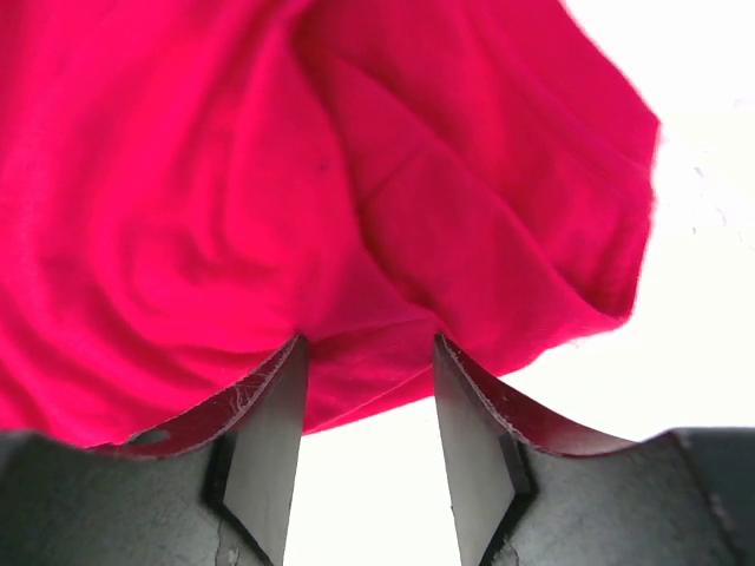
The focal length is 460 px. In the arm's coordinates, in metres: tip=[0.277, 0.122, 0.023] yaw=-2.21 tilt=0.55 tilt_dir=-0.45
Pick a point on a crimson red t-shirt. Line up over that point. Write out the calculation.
Crimson red t-shirt: pixel (368, 177)
Going straight down, the gripper lands at: (369, 347)
Gap right in the picture ≈ 0.000 m
Gap up in the picture ≈ 0.054 m
Picture right, in the arm's axes = (cos(yaw), sin(yaw)) = (cos(-2.21), sin(-2.21)) = (-0.597, -0.803)
Picture up, in the arm's axes = (-sin(yaw), cos(yaw)) = (0.803, -0.597)
Move = gap right × picture right + gap up × picture up = 0.000 × (-0.597, -0.803) + 0.054 × (0.803, -0.597) = (0.043, -0.032) m
New position = tip + move = (0.277, 0.122) + (0.043, -0.032) = (0.320, 0.090) m
Length of the move = √(0.043² + (-0.032)²) = 0.054 m
Lined up to begin with (within 0.02 m)? 0.054 ≥ 0.02, so no
